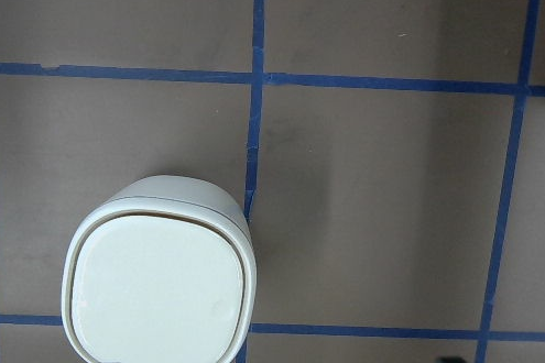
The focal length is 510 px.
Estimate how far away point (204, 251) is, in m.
0.337
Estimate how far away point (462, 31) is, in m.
0.439
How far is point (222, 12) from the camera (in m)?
0.434
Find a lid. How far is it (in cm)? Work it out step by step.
Position in the image: (155, 279)
Endpoints: (72, 295), (242, 295)
Apparent size = 242 - 72 = 170 px
True size ~ 11.5 cm
Distance from the camera = focal length * true size / apparent size = 510 * 11.5 / 170 = 34.5 cm
